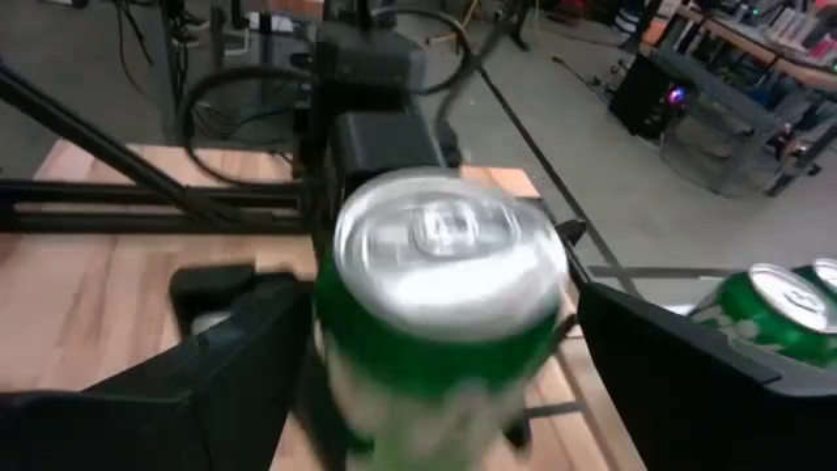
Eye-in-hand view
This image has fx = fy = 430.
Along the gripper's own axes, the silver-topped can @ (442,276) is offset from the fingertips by 0.5 cm left, 1.5 cm up and 1.5 cm back.
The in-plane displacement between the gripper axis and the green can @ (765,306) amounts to 20.5 cm right and 7.8 cm down.
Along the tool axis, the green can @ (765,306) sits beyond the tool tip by 13.0 cm.
